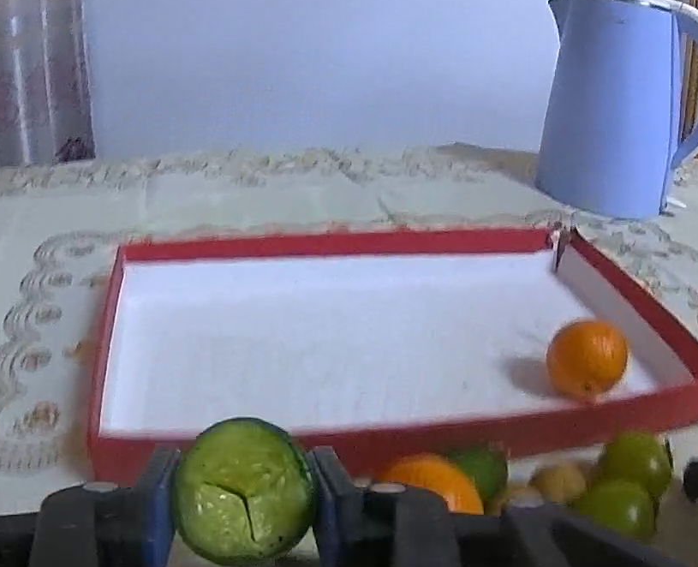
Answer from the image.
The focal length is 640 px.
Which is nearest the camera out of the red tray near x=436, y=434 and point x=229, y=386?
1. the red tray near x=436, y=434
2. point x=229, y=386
1.

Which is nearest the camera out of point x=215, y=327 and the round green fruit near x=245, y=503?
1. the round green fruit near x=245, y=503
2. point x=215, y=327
1.

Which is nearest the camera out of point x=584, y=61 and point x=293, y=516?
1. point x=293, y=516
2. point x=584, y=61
1.

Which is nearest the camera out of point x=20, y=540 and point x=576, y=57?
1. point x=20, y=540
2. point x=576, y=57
1.

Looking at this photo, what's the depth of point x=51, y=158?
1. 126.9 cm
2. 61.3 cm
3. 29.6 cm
1.

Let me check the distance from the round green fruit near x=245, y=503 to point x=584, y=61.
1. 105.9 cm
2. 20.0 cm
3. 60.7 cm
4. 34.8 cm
3.

